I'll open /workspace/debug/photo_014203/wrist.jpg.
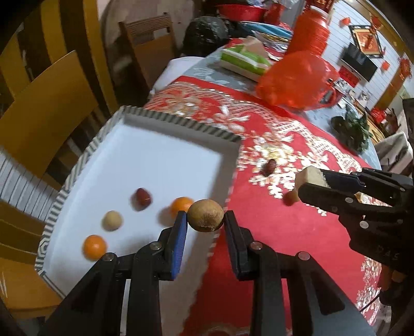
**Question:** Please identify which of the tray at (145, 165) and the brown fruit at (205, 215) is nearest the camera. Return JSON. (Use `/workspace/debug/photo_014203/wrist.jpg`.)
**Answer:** {"answer": "brown fruit"}

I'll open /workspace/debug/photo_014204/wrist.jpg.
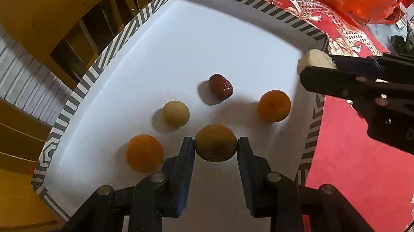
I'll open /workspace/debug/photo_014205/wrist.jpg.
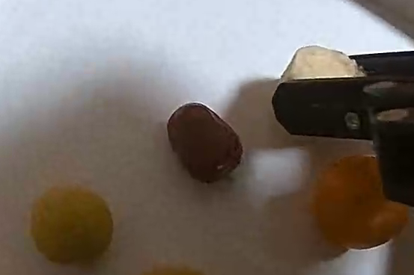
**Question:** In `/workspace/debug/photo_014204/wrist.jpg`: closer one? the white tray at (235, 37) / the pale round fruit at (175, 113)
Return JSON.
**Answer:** {"answer": "pale round fruit"}

